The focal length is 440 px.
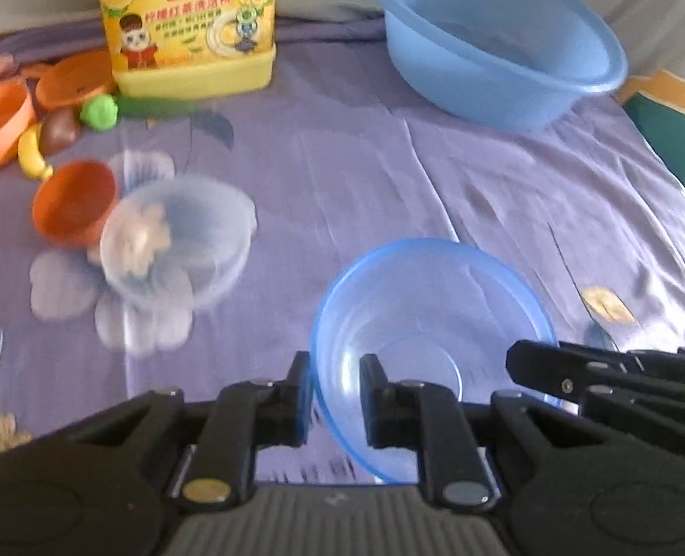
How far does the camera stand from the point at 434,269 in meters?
0.18

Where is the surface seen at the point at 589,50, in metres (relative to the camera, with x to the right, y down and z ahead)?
(0.267, -0.239, 0.370)

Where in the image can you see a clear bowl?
[180,247]

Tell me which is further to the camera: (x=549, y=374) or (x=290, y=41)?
(x=290, y=41)

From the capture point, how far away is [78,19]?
329 mm

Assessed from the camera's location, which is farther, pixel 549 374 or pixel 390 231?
pixel 390 231

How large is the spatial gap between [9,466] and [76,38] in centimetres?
46.0

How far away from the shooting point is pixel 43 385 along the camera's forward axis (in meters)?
0.22

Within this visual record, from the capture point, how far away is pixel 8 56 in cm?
33.5

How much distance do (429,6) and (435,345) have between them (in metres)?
0.44

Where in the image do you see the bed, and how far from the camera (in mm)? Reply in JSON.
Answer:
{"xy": [510, 209], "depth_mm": 332}

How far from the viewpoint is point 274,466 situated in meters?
0.22

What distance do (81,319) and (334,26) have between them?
38.4 cm

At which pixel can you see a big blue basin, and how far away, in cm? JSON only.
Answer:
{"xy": [495, 40], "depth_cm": 46.5}

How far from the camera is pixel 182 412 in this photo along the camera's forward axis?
3.45 inches

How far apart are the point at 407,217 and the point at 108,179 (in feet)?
0.70

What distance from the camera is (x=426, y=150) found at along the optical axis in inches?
13.94

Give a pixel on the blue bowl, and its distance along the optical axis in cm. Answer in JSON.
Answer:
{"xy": [429, 345], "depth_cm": 18.1}

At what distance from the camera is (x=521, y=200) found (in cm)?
34.0

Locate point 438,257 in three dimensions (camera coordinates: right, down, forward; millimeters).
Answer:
(39, -8, 179)

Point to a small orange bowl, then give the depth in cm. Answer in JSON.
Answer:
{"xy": [74, 200], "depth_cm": 26.6}

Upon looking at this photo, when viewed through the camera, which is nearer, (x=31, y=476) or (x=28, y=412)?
(x=31, y=476)
